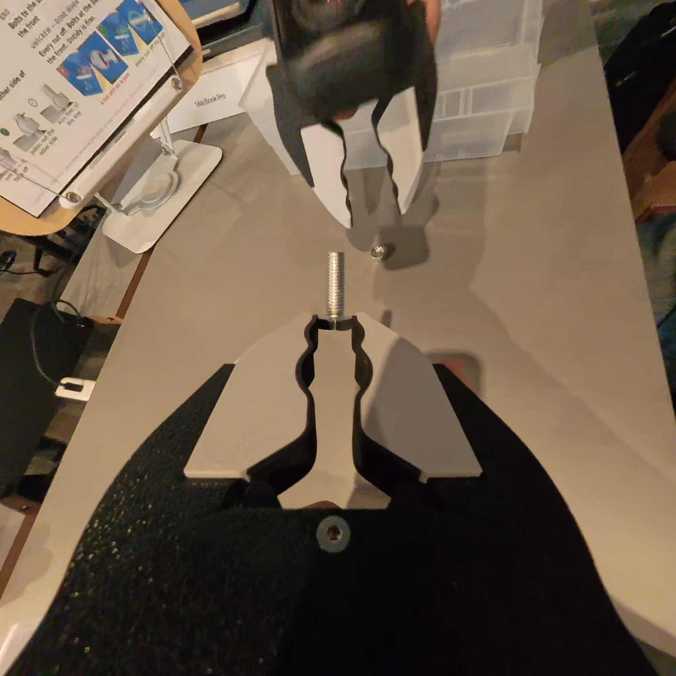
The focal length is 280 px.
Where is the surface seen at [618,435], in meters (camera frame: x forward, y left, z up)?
(0.197, -0.194, -0.068)

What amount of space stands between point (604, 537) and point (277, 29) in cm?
34.5

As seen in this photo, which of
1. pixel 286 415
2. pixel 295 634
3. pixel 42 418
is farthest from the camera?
pixel 42 418

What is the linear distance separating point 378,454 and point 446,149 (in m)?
0.360

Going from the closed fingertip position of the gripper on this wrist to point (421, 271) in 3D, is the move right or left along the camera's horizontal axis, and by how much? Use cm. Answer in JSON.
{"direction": "right", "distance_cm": 8.6}

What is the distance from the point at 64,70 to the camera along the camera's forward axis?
0.304 metres

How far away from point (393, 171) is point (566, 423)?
0.742 ft

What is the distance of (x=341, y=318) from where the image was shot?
0.444ft

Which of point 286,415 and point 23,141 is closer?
point 286,415

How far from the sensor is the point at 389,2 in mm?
87

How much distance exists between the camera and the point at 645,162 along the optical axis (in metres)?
0.762

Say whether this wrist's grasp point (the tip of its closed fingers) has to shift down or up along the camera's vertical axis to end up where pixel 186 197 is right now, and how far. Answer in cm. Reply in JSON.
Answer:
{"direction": "up", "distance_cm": 21.8}

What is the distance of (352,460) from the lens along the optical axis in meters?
0.245

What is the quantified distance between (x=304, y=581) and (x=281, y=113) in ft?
0.741

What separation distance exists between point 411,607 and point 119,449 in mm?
397

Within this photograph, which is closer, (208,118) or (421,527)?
(421,527)

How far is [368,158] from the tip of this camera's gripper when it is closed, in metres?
0.298

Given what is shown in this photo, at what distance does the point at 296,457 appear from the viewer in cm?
6.9

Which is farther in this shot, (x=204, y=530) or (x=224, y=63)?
(x=224, y=63)

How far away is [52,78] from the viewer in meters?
0.301

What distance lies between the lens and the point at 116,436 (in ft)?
1.096

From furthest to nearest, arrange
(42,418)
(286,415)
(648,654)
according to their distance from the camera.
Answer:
(42,418) > (648,654) > (286,415)

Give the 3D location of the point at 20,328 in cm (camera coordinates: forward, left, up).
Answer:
(39.5, 44.2, 1.3)

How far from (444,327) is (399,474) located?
8.51 inches

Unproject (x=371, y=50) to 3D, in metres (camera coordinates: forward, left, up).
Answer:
(0.089, -0.011, 0.090)

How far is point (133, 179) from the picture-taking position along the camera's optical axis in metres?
0.543

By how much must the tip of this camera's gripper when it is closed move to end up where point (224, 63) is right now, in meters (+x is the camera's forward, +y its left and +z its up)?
(0.299, 0.176, 0.418)
